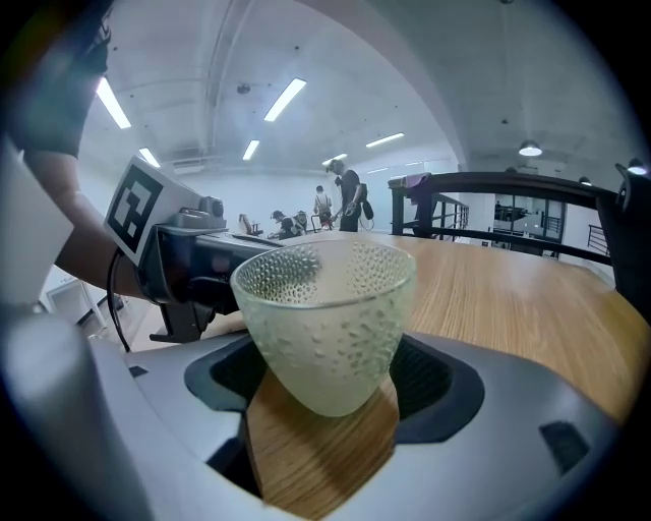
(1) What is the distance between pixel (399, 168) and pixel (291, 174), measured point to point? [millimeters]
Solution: 4013 millimeters
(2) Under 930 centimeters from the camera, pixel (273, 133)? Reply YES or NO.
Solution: YES
